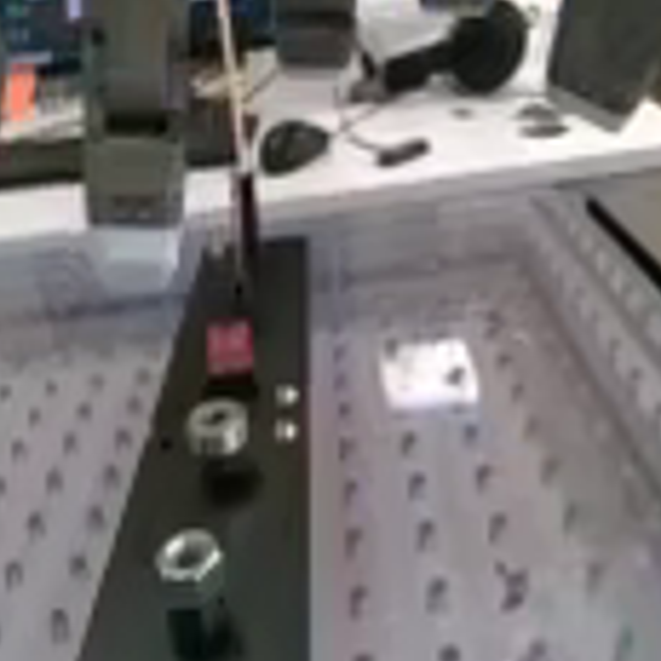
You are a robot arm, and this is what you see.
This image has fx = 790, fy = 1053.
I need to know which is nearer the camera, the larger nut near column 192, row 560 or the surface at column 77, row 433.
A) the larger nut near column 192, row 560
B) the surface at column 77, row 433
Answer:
A
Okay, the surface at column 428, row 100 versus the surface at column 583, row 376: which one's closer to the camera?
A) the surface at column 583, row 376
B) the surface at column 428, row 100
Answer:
A
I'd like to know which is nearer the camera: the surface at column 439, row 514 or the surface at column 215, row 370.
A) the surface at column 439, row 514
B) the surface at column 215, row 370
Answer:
A
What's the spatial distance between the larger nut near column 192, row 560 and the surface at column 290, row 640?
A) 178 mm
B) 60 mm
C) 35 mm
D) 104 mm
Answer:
C
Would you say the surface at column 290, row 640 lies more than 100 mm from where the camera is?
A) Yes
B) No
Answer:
A
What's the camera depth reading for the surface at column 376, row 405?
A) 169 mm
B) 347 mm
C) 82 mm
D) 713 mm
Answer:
B
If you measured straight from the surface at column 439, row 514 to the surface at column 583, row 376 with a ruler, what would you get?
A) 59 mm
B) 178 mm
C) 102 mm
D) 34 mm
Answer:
C
